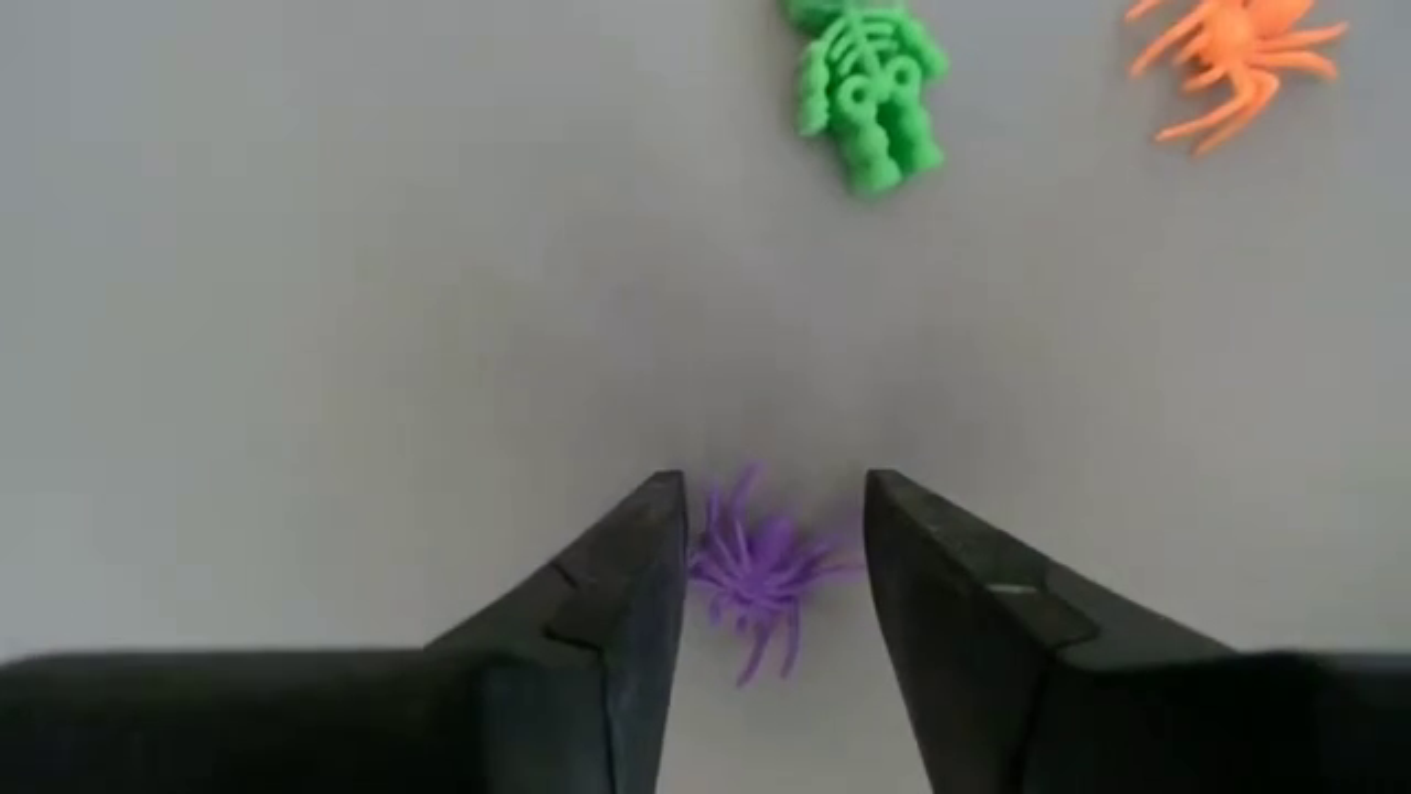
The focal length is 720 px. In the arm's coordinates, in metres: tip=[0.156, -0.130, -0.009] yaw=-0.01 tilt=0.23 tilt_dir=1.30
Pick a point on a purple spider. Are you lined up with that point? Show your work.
Purple spider: at (761, 572)
Spot straight below the gripper: (769, 513)
Offset right in the picture ≈ -0.002 m
Offset up in the picture ≈ -0.010 m
Picture right, in the arm's axes = (cos(yaw), sin(yaw)) = (cos(-0.01), sin(-0.01)) = (1.000, -0.010)
Picture up, in the arm's axes = (-sin(yaw), cos(yaw)) = (0.010, 1.000)
Move = offset right * picture right + offset up * picture up = -0.002 * (1.000, -0.010) + (-0.010) * (0.010, 1.000) = (-0.002, -0.010) m
Goal = tip + move = (0.156, -0.130) + (-0.002, -0.010) = (0.154, -0.140) m
Distance to move = sqrt((-0.002)^2 + (-0.010)^2) = 0.010 m
Lined up (within 0.02 m)? 0.010 < 0.02, so yes
